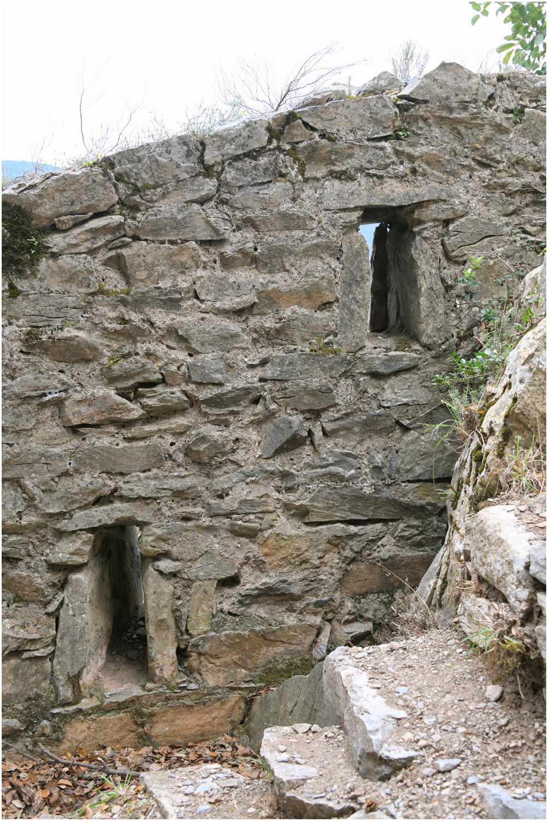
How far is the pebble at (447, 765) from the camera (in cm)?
172.0
